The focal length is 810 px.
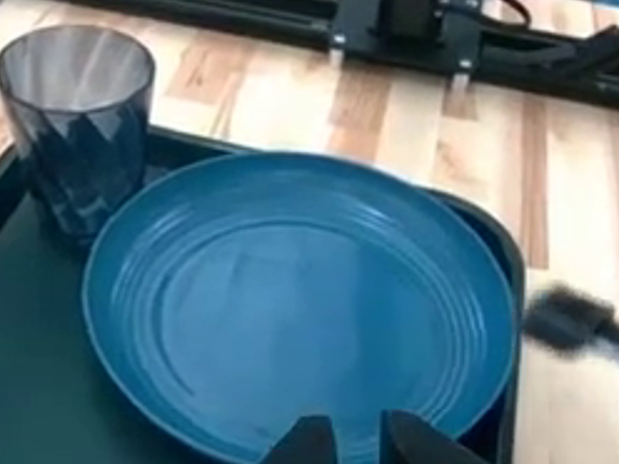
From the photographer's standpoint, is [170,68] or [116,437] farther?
[170,68]

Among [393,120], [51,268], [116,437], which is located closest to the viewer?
[116,437]

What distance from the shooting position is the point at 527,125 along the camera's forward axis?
2.286 feet

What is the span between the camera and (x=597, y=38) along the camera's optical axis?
0.715 meters

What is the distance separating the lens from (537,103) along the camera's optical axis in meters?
0.725

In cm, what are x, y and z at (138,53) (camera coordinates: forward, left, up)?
(49.6, 10.4, 10.7)

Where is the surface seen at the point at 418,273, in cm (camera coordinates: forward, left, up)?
(52.8, -7.0, -2.8)

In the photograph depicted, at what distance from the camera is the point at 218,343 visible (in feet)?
1.566

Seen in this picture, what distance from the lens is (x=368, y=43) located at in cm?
72.3

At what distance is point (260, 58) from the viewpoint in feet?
2.372

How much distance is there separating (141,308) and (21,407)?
8.9 centimetres

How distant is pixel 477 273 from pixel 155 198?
210 mm

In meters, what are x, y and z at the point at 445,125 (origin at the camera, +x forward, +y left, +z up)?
(0.682, -0.111, 0.086)

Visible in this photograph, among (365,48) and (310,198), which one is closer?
(310,198)

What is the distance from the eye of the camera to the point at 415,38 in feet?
2.399

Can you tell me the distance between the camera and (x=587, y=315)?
403 millimetres

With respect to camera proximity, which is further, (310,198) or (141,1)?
(141,1)

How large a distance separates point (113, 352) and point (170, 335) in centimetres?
5.1

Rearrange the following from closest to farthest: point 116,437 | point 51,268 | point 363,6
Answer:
point 116,437, point 51,268, point 363,6

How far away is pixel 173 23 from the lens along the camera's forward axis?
0.750 meters

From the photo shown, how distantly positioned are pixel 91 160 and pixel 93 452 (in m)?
0.169

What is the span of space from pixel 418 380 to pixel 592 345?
10.8cm

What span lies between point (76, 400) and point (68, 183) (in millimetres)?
132
